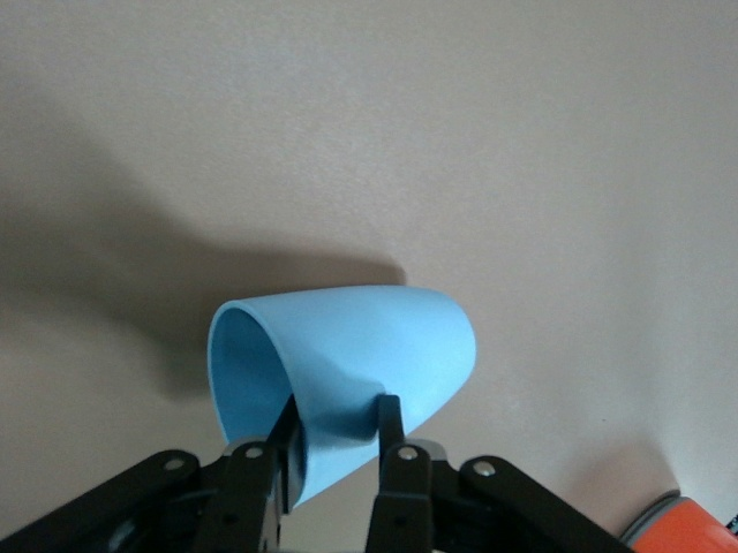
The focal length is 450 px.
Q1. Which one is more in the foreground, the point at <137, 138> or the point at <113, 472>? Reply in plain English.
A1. Going with the point at <137, 138>.

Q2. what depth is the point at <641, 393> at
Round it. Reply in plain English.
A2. Looks like 42 centimetres.

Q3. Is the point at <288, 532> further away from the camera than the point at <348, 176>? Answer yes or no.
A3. Yes.

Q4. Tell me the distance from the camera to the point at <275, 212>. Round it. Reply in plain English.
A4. The depth is 18 centimetres.

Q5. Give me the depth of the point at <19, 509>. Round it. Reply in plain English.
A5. The point at <19, 509> sits about 19 centimetres away.

